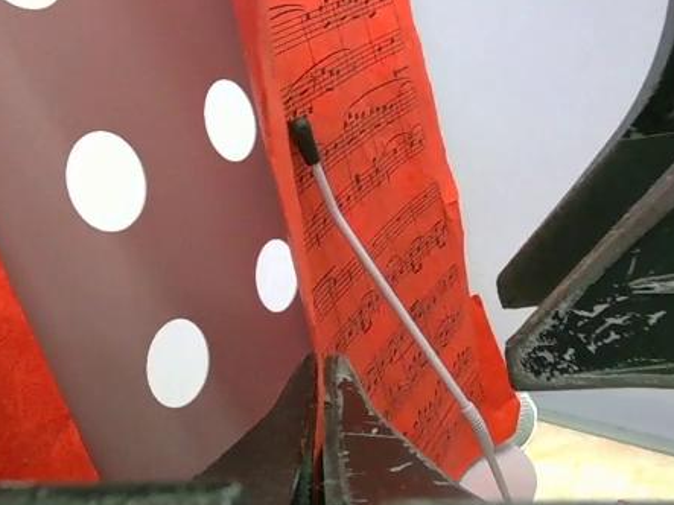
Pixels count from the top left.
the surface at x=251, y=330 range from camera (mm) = 164
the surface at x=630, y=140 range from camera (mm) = 202
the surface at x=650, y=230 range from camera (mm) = 147
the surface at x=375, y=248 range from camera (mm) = 224
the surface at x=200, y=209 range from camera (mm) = 149
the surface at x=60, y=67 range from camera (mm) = 117
